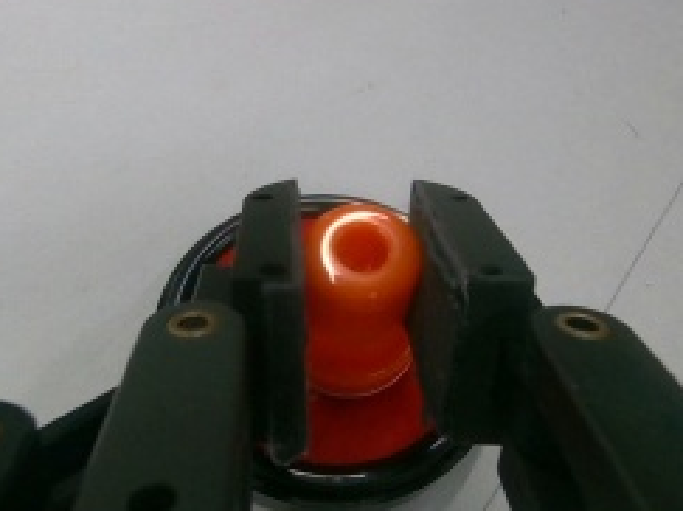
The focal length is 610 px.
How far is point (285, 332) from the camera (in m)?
0.077
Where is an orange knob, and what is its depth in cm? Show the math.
Pixel: (358, 242)
Endpoints: (362, 206), (362, 394)
Size in the image = 394 - 206 = 188 px
Physical size ~ 3.1 cm
Distance = focal length * physical size / size in the image = 610 * 3.1 / 188 = 10.1 cm
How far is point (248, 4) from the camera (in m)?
0.194
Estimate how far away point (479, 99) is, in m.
0.176
